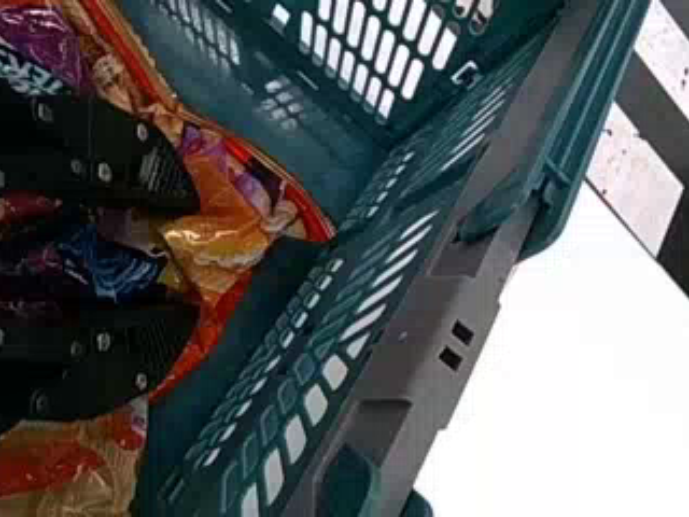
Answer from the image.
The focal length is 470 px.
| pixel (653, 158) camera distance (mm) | 1671 |
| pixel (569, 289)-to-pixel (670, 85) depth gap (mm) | 1524 |
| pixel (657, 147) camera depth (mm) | 1706 |
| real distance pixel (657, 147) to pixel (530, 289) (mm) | 1812 |
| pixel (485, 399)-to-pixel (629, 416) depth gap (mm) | 44 |
